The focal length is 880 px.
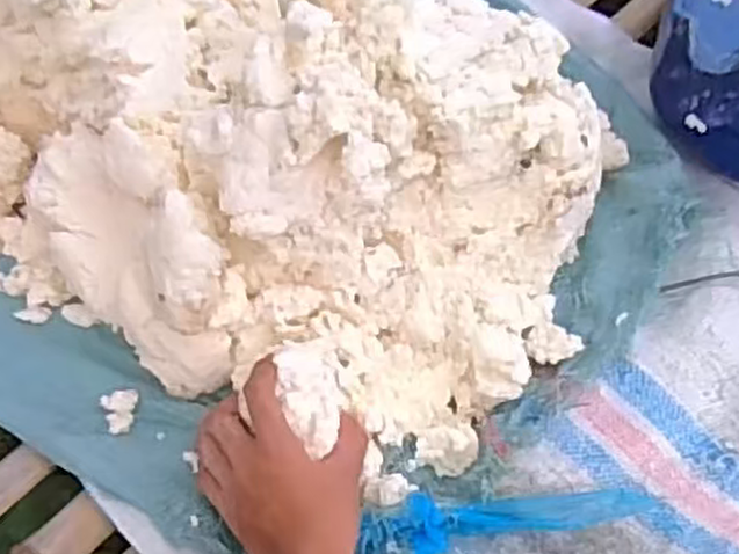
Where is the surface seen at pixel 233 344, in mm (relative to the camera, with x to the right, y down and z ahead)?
(-102, 51, 640)

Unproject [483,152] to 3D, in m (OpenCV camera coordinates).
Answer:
(0.077, -0.086, 0.631)

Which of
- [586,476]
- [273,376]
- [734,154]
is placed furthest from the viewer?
[734,154]

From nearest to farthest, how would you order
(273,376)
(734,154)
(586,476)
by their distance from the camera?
1. (273,376)
2. (586,476)
3. (734,154)

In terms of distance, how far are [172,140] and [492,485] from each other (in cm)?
34.1

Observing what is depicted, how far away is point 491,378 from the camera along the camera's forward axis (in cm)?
64.9

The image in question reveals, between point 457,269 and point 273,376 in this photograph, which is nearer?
point 273,376

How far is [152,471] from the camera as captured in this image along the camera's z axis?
2.066 ft

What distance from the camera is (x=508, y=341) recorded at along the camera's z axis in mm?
658

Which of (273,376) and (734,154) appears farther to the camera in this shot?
(734,154)

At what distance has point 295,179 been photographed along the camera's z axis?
593 millimetres

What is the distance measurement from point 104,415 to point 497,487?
29.5 cm

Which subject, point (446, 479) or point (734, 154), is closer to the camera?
point (446, 479)

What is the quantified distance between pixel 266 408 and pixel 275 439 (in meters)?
0.022

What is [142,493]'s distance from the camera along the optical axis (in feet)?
2.034

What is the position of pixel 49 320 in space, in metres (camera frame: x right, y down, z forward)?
(-0.268, 0.037, 0.708)

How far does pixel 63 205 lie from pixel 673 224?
479 mm

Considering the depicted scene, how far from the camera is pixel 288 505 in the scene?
21.46 inches

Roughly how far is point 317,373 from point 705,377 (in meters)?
0.296

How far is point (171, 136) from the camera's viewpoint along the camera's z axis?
65.0cm

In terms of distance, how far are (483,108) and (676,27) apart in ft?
0.763

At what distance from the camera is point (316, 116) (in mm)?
576

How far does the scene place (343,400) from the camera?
63.3 centimetres
